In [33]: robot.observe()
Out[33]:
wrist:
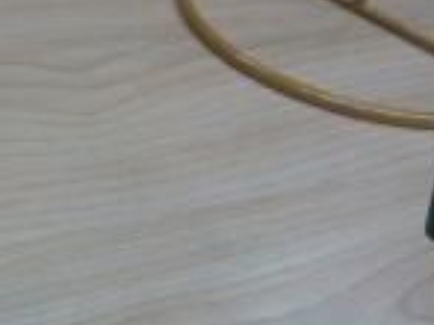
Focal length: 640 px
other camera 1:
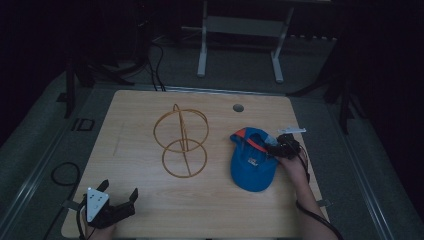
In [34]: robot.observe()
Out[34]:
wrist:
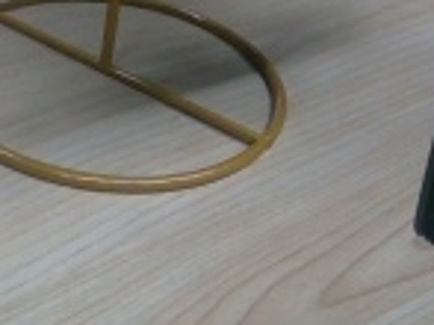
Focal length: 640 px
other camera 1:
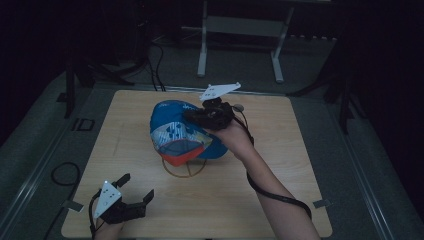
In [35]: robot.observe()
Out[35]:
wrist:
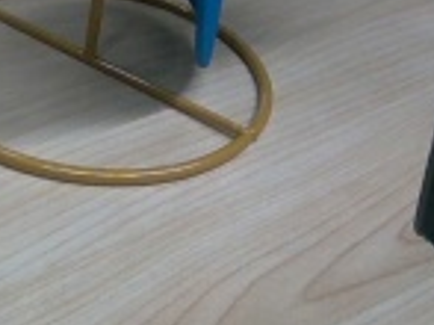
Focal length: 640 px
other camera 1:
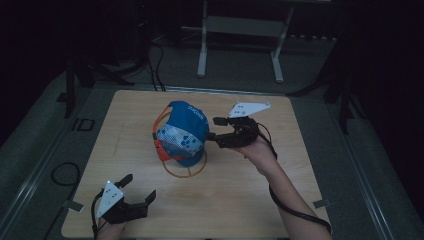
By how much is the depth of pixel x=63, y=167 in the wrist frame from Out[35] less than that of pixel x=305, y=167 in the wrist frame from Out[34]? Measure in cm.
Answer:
4.6
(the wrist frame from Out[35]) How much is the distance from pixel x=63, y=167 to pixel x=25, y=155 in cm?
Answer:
1.4
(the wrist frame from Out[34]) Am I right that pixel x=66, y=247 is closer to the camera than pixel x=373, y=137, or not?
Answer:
yes
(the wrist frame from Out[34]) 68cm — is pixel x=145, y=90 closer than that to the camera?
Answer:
yes
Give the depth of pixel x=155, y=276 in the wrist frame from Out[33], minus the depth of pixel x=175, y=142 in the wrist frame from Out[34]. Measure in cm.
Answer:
-8.6
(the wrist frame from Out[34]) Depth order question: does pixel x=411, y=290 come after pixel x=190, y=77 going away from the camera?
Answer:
no
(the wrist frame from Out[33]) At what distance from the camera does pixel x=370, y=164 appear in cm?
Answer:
22.5
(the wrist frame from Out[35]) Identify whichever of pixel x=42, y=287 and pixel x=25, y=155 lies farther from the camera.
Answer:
pixel x=25, y=155
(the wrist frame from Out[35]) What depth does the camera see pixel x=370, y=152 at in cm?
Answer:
27.8
